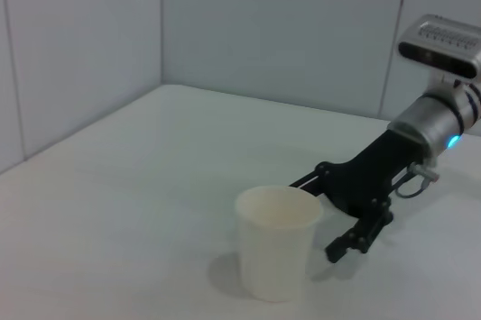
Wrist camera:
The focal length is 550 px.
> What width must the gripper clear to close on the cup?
~6.0 centimetres.
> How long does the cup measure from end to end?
~9.9 centimetres.
